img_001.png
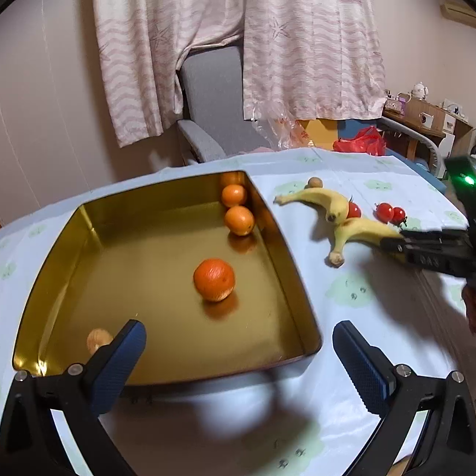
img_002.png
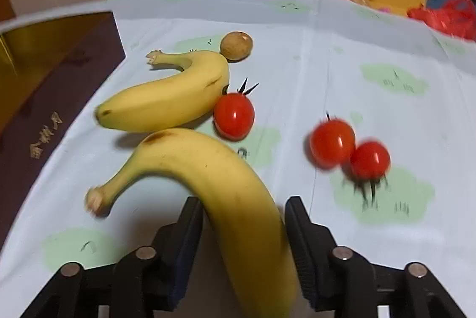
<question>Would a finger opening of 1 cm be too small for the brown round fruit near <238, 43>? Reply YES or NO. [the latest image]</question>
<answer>YES</answer>
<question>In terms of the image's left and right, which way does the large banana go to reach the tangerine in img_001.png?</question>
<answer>left</answer>
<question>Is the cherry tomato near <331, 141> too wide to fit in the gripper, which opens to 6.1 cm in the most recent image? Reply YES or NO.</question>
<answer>NO</answer>
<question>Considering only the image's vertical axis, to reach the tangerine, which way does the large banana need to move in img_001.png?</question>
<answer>down</answer>
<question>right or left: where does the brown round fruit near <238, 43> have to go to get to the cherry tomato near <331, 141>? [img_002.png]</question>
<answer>right</answer>
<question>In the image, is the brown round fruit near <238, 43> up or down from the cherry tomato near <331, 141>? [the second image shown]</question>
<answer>up</answer>
